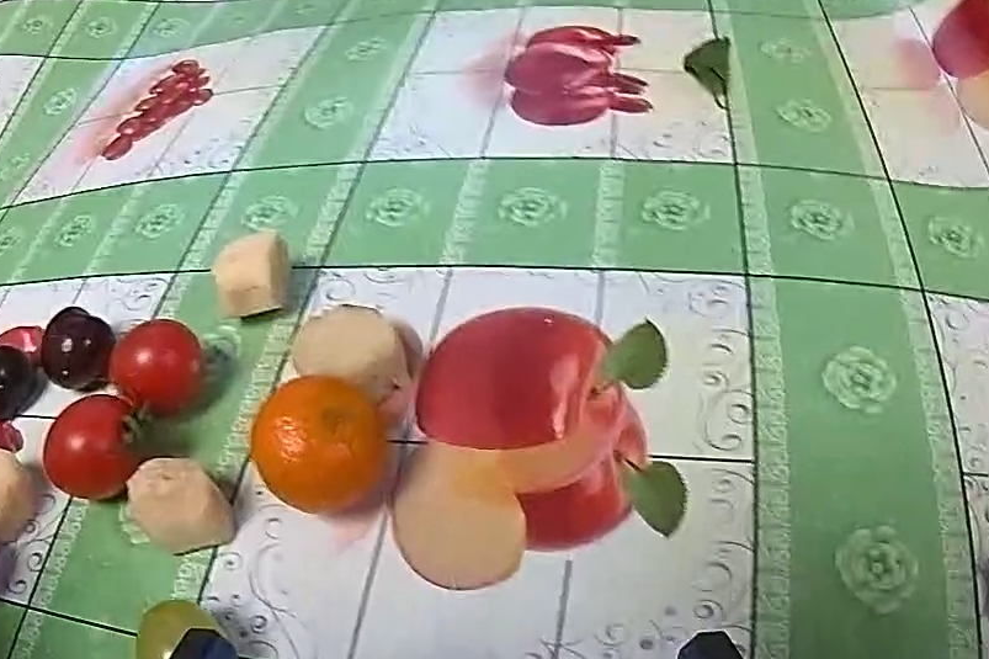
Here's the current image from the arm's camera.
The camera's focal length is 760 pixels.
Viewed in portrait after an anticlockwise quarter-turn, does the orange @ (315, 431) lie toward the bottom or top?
bottom
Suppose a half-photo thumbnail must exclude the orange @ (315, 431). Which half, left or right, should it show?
right
